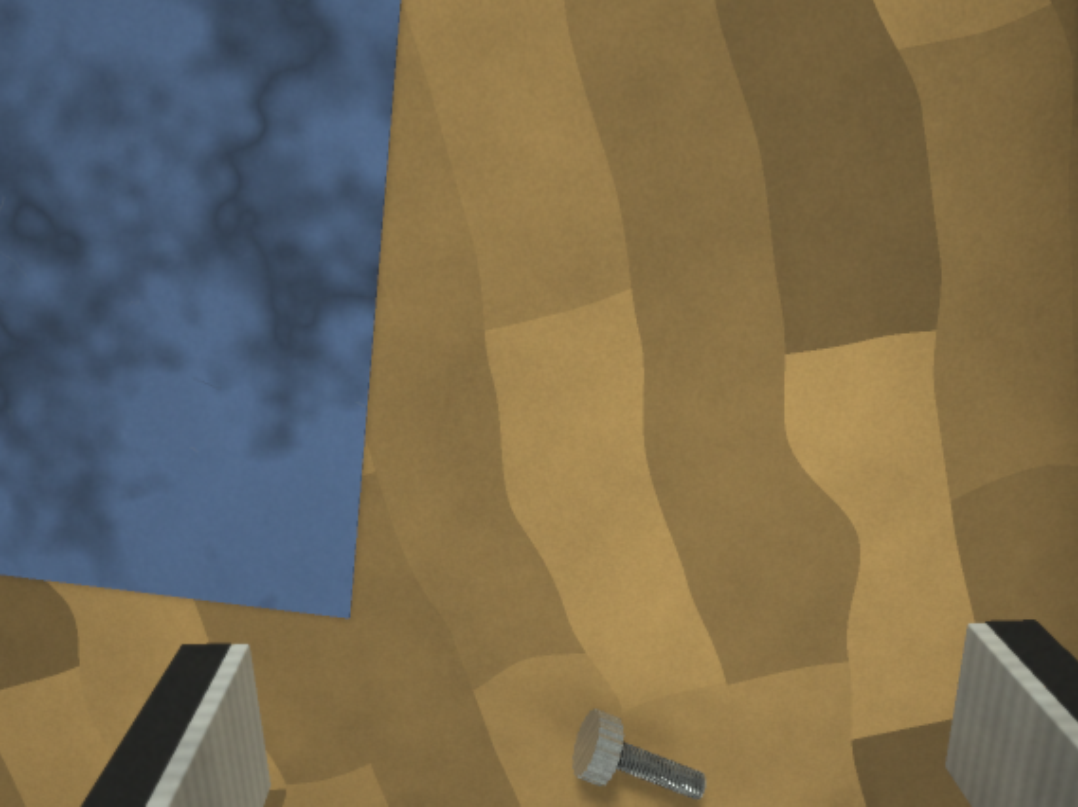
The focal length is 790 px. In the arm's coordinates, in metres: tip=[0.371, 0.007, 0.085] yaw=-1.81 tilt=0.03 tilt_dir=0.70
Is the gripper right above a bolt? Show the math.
Bolt: at (610, 753)
Where the gripper would land: (580, 489)
Error right in the image ~ 0.005 m
Error up in the image ~ -0.054 m
Image right, in the arm's axes = (cos(yaw), sin(yaw)) = (cos(-1.81), sin(-1.81)) = (-0.237, -0.972)
Image up, in the arm's axes = (-sin(yaw), cos(yaw)) = (0.972, -0.237)
Move = error right * image right + error up * image up = 0.005 * (-0.237, -0.972) + (-0.054) * (0.972, -0.237) = (-0.054, 0.008) m
Target = tip + move = (0.371, 0.007) + (-0.054, 0.008) = (0.317, 0.015) m
Length of the move = sqrt((-0.054)**2 + 0.008**2) = 0.055 m
Lined up (within 0.02 m)? 0.055 >= 0.02, so no
